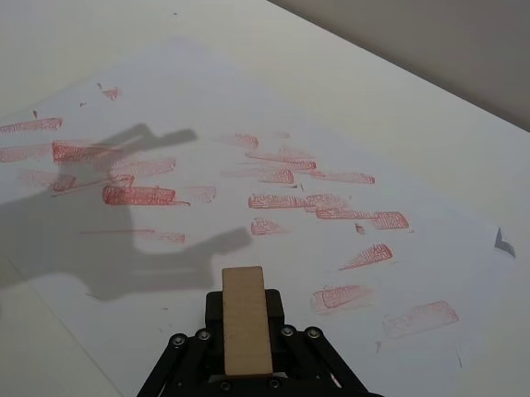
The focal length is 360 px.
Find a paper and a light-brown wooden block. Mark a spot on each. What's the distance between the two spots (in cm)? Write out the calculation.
Paper: at (124, 210), depth ≈ 21.1 cm
Light-brown wooden block: at (246, 320), depth ≈ 13.9 cm
Offset in the image plane ≈ 8.1 cm
Depth offset = 21.1 - 13.9 = 7.2 cm
Total distance = sqrt(offset in the image plane^2 + depth offset^2) = sqrt(8.1^2 + 7.2^2) = 10.8 cm
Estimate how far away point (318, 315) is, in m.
0.19
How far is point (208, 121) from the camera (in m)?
0.25
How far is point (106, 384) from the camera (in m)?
0.17
